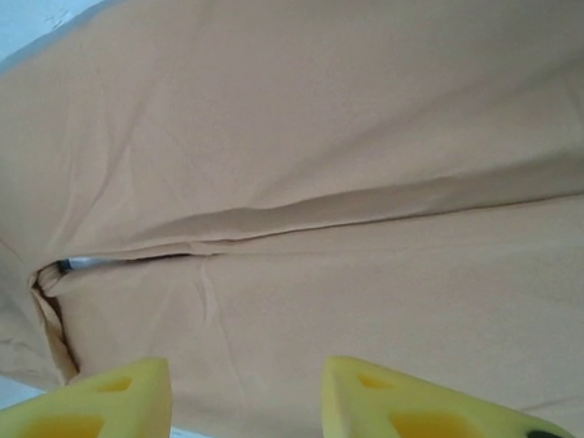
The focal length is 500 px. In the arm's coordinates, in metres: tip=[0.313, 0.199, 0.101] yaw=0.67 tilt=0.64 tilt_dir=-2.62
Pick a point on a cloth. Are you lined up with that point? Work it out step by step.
Cloth: pixel (368, 141)
Going straight down, the gripper lands at: (409, 219)
Gap right in the image ≈ -0.016 m
Gap up in the image ≈ 0.024 m
Image right, in the arm's axes = (cos(yaw), sin(yaw)) = (cos(0.67), sin(0.67)) = (0.784, 0.621)
Image up, in the arm's axes = (-sin(yaw), cos(yaw)) = (-0.621, 0.784)
Move = gap right · image right + gap up · image up = -0.016 · (0.784, 0.621) + 0.024 · (-0.621, 0.784) = (-0.027, 0.009) m
Goal = tip + move = (0.313, 0.199) + (-0.027, 0.009) = (0.286, 0.208) m
Distance to move = √((-0.027)² + 0.009²) = 0.028 m
Lined up (within 0.02 m)? 0.028 ≥ 0.02, so no
